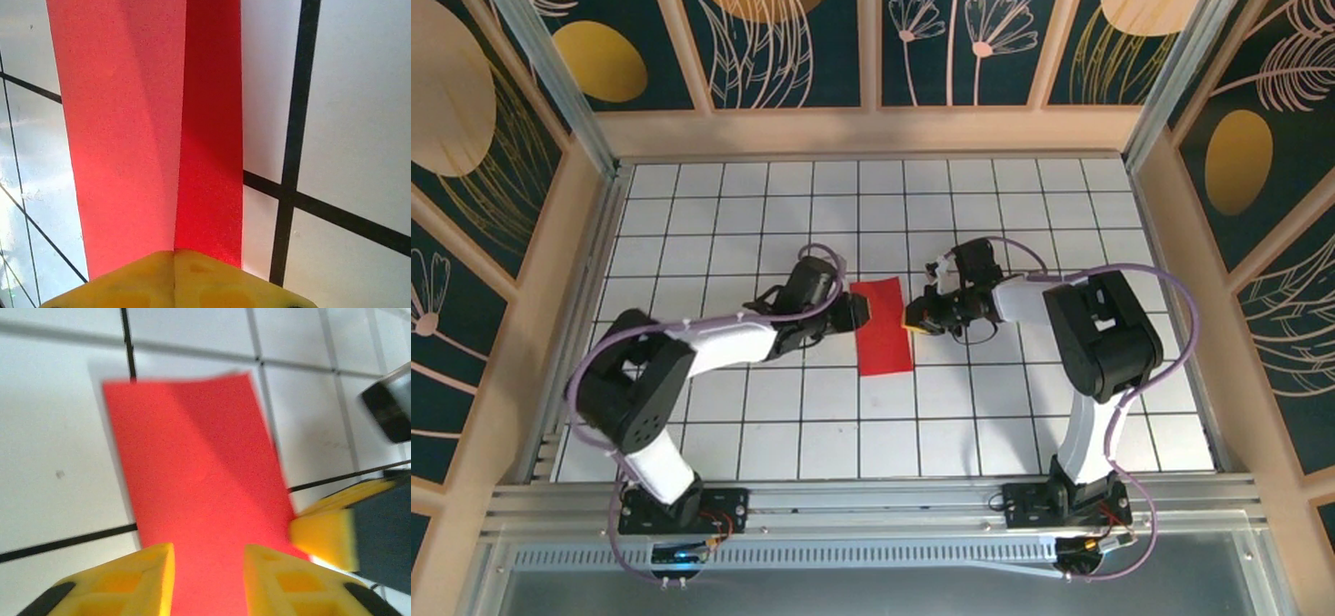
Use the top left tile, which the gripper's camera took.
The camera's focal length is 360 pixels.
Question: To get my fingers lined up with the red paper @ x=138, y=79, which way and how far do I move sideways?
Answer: Left: 1.0 cm.

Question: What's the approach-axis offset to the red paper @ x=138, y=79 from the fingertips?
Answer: 4.0 cm.

